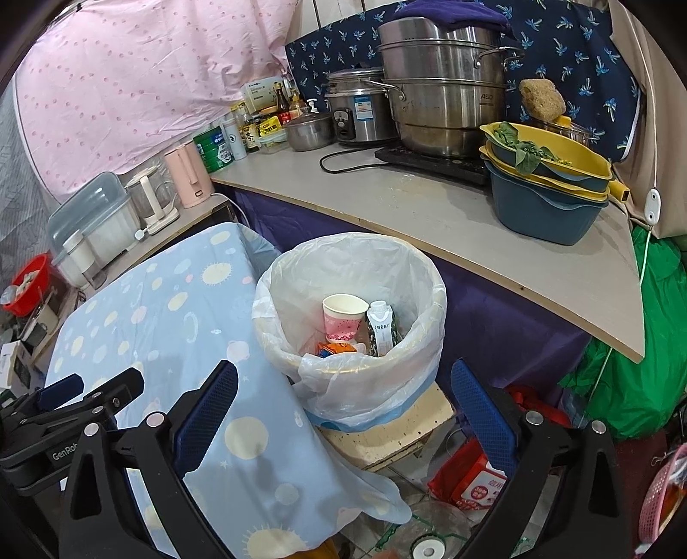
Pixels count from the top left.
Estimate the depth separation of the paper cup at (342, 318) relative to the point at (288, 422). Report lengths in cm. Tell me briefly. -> About 20.8 cm.
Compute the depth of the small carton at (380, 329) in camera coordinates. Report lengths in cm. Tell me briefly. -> Depth: 45.1 cm.
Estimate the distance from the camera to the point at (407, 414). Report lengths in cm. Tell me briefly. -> Depth: 44.4 cm.
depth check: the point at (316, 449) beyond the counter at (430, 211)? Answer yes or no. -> No.
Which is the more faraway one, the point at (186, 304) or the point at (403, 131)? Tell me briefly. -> the point at (403, 131)
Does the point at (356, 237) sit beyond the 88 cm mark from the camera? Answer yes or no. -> No.
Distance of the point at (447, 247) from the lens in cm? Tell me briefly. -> 34.7 cm.
